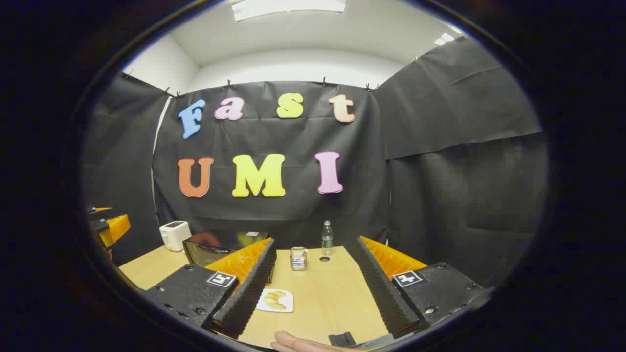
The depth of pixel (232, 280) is 6 cm.
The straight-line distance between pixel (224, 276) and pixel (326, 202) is 98 cm.
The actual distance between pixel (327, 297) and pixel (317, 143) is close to 101 cm.
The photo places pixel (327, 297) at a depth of 42 cm.
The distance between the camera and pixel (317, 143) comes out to 108 cm.
